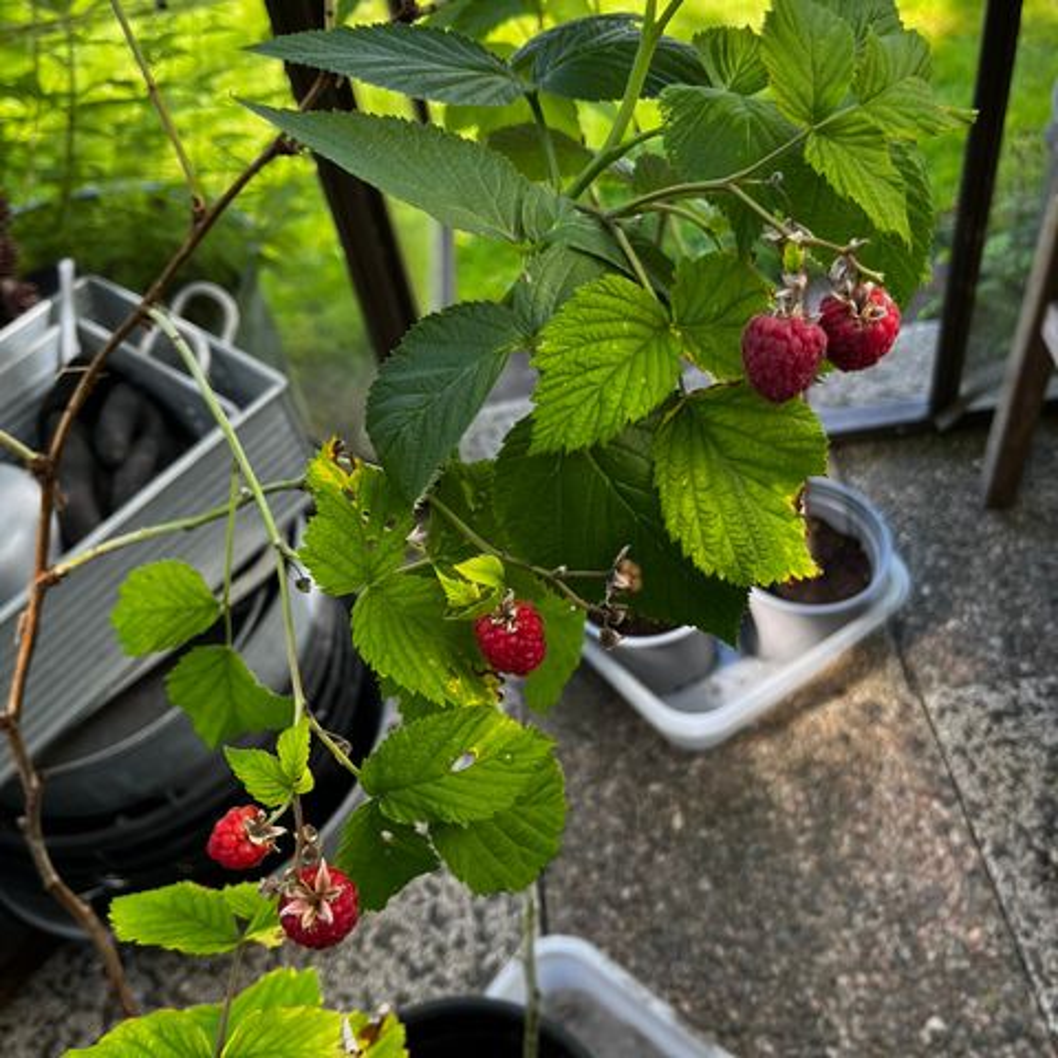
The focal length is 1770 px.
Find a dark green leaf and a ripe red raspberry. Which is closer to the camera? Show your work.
Dark green leaf: pixel (404, 62), depth ≈ 51.8 cm
Ripe red raspberry: pixel (320, 907), depth ≈ 45.7 cm
Compare the depths: 45.7 < 51.8
Answer: ripe red raspberry
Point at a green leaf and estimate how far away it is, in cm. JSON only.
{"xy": [428, 170], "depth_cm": 49.0}
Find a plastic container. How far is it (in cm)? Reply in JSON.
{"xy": [825, 616], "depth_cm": 99.1}
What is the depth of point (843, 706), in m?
1.021
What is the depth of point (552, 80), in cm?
54.9
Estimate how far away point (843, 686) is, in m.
1.031
